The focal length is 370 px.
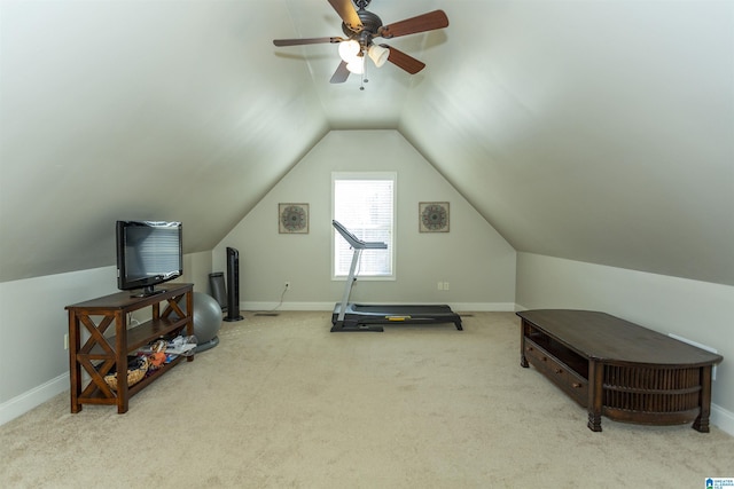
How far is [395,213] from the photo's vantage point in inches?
222

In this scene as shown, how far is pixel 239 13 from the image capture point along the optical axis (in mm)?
2213

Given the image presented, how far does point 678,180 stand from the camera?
198 centimetres

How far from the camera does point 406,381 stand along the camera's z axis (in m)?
3.08

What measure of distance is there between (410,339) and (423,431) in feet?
6.51

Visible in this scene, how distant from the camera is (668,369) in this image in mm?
2209

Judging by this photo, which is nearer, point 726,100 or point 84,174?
point 726,100

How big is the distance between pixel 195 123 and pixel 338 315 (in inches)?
109

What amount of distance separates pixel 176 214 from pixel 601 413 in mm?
3978

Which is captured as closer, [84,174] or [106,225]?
[84,174]

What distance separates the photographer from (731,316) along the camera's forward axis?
7.84ft

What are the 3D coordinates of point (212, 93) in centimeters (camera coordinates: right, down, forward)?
(-108, -106, 259)

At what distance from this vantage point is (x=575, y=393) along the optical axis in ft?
8.31

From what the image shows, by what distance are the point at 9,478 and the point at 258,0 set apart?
9.58 feet

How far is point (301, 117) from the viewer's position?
4219 mm

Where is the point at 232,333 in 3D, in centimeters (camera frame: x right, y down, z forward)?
(-162, 108, 445)

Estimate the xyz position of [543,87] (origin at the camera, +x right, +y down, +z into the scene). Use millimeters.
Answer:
(1052, -939, 2213)

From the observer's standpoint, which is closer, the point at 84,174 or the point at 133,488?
the point at 133,488

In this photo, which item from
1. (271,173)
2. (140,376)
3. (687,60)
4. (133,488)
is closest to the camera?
(687,60)

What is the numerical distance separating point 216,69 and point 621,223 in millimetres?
3073

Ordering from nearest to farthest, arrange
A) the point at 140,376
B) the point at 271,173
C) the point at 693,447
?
the point at 693,447
the point at 140,376
the point at 271,173

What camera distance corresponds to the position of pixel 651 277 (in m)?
3.05

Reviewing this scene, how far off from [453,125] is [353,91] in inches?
45.5
